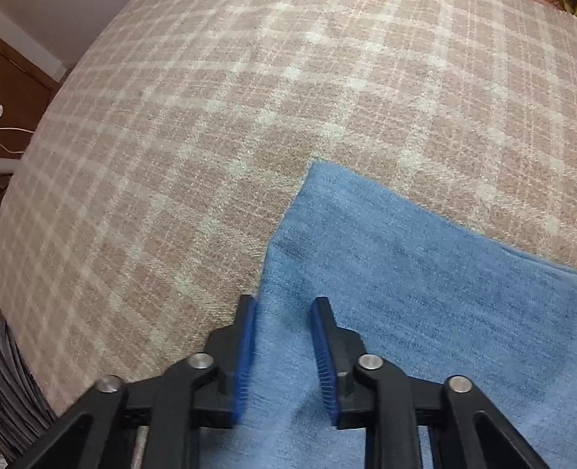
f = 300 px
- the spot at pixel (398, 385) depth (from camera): 7 cm
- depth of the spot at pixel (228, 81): 20 cm
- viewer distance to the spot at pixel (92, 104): 26 cm
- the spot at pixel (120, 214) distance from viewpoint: 20 cm
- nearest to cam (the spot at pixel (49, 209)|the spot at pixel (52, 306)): the spot at pixel (52, 306)
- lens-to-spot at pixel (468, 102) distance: 15 cm
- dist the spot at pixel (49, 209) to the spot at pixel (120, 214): 12 cm
